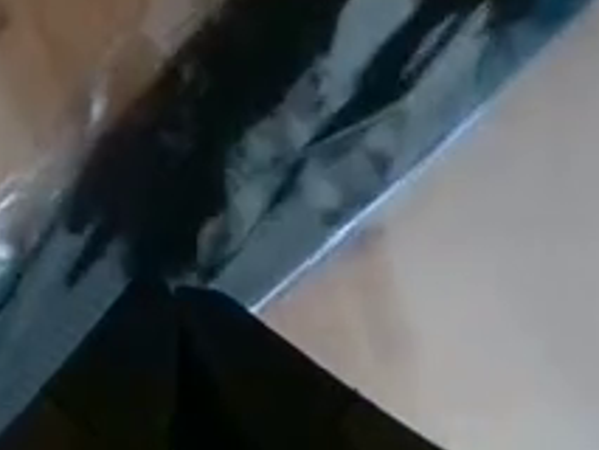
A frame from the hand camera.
**Question:** Point (60, 136) from point (411, 195), distance?
A. 4.3 centimeters B. 1.9 centimeters C. 0.9 centimeters
**Answer:** A

**Question:** I want to know how far point (333, 237) is from point (442, 192).
**Answer:** 1.4 centimeters

**Question:** How far back from the lens is point (170, 209)?
A. 10.9 centimeters B. 6.9 centimeters
**Answer:** A

**Question:** Let me know the depth of point (74, 35).
A. 4.5 centimeters B. 41.8 centimeters C. 9.5 centimeters D. 19.9 centimeters
**Answer:** C

**Question:** Point (74, 35) to point (170, 209), how far?
**Answer:** 2.5 centimeters

**Question:** Is point (442, 192) nearer than 30 centimeters to the camera or not?
A. Yes B. No
**Answer:** A

**Question:** What's the camera depth reading for point (333, 237)?
A. 11.6 centimeters B. 25.2 centimeters C. 54.4 centimeters
**Answer:** A

**Question:** I want to know how far point (60, 136) is from the camera.
A. 10.2 centimeters B. 5.6 centimeters
**Answer:** A

